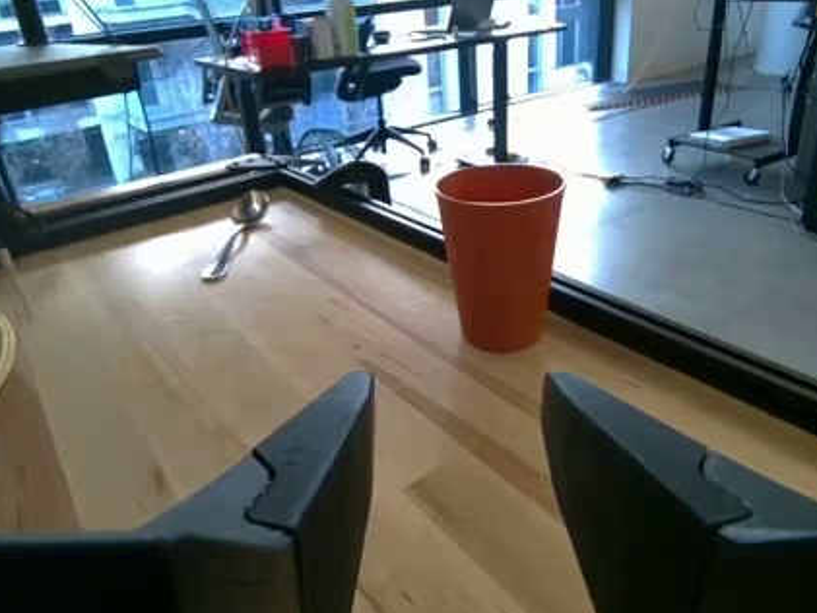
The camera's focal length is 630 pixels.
lateral move to align with the orange cup = right 3.0 cm
